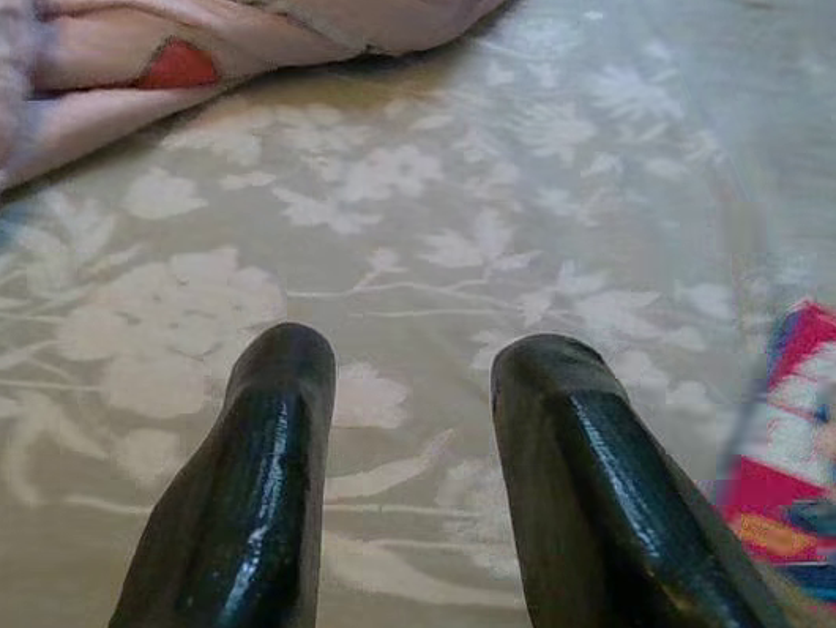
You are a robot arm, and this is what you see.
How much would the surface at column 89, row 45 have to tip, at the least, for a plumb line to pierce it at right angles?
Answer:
29°
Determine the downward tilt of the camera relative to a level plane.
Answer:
47°
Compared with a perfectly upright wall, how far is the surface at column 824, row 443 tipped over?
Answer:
86°
